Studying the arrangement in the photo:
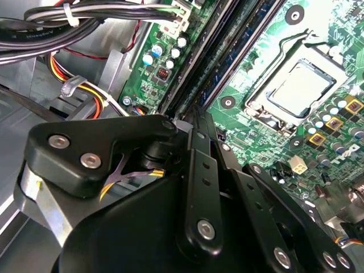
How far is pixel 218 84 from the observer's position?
0.553 ft

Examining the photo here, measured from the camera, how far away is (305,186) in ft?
0.74

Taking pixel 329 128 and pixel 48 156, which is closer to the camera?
pixel 48 156

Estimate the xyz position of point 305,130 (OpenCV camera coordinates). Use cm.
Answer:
(10.7, -0.3, 19.4)

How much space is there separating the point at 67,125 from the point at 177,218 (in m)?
0.05

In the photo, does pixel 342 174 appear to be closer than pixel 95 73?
No

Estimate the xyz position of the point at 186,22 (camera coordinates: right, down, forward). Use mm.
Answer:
(3, -68, 137)

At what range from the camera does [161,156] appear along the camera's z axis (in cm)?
11.4

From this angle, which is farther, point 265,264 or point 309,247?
point 309,247

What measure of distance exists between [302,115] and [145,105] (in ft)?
0.43

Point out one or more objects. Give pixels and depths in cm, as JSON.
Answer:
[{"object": "socket", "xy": [299, 88], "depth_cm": 16.9}]

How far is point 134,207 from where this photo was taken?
0.07 meters

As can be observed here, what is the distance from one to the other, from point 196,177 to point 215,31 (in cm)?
11.1

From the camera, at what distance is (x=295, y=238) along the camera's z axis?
9.3cm

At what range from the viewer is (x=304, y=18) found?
0.15 meters

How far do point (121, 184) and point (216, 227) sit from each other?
0.718ft

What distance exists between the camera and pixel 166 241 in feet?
0.21

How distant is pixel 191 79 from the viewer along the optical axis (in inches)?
6.78
